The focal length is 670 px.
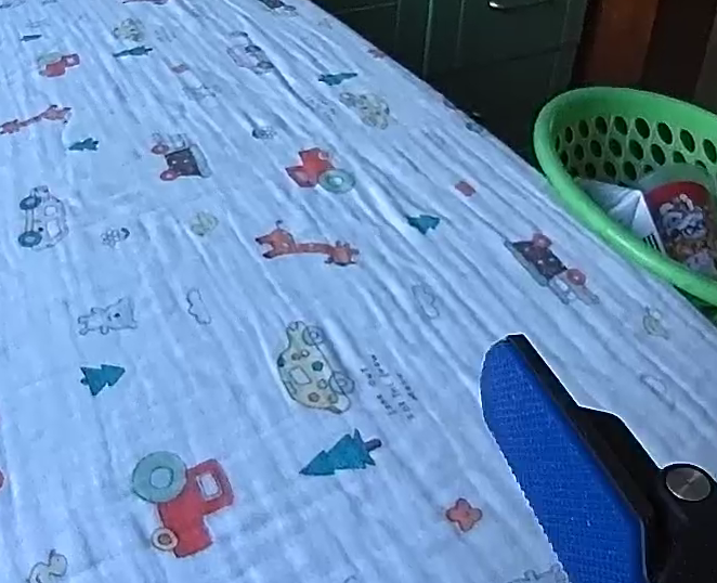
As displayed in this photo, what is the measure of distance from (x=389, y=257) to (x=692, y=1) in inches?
45.36

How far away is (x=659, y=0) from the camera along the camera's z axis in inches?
41.87

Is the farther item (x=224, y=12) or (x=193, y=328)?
(x=224, y=12)

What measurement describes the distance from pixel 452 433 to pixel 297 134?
0.755 ft

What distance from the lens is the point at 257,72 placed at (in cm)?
47.5

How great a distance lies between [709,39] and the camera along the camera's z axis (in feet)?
4.11

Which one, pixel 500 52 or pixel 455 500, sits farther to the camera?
pixel 500 52

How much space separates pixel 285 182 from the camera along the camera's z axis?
1.247 ft

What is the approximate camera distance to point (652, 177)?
46.2 cm

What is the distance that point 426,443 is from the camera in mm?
266

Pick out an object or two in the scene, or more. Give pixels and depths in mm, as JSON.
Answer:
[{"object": "printed tablecloth", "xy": [106, 236], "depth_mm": 334}]

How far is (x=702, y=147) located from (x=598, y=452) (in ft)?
1.79

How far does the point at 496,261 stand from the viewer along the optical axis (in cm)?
34.5

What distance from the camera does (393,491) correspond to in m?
0.25

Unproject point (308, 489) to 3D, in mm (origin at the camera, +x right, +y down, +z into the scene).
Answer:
(-16, 75, 246)

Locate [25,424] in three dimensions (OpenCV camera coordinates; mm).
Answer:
(-132, 60, 247)

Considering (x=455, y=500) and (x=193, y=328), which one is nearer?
(x=455, y=500)

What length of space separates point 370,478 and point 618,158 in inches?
16.40
